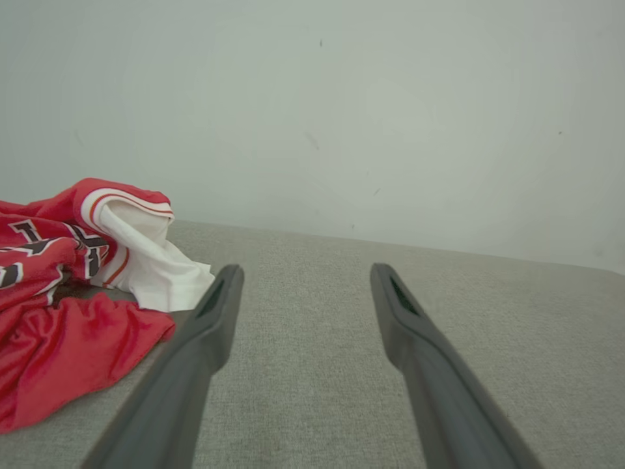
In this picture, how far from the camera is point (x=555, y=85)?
66.3 cm

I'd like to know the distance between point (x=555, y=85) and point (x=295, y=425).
81.3 cm

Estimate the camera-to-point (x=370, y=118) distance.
63.0 cm

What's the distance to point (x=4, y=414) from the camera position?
14.5 cm

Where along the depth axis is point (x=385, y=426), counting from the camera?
19.2 cm

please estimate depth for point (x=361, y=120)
63.0 cm

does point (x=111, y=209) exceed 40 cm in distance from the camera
No

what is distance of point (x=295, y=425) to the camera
18.1 cm

